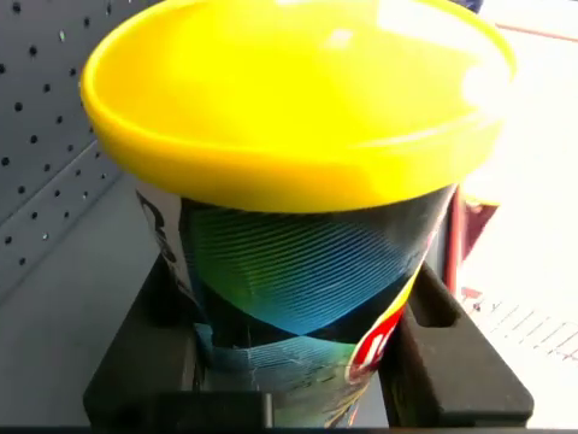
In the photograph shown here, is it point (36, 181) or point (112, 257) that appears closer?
point (36, 181)

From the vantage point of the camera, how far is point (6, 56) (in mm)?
204

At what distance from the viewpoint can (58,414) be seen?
0.211 meters

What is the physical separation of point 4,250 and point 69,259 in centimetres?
4.7

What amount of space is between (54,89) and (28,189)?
68mm

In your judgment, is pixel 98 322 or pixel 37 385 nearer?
pixel 37 385

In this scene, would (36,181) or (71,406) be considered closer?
(71,406)

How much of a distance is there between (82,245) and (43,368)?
0.095m

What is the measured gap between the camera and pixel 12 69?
0.209m

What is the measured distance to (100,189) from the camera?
12.39 inches

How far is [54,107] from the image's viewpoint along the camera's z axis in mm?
245

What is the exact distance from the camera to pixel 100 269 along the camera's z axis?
0.280 meters

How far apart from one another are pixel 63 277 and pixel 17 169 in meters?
0.084

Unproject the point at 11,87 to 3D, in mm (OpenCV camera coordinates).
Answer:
(-160, -75, 212)

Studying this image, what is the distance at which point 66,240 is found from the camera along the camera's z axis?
290 millimetres

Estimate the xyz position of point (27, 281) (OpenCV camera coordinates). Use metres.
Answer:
(-0.188, 0.046, 0.263)

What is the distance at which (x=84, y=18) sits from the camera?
242 millimetres
